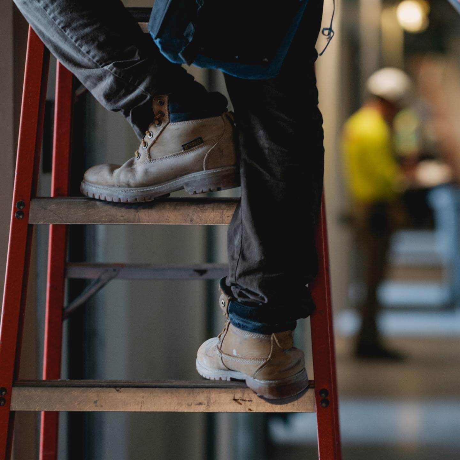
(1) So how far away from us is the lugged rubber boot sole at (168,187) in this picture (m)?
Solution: 1.7 meters
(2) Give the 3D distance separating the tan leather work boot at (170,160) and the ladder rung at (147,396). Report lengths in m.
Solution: 0.4 meters
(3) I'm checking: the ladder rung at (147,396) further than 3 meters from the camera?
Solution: no
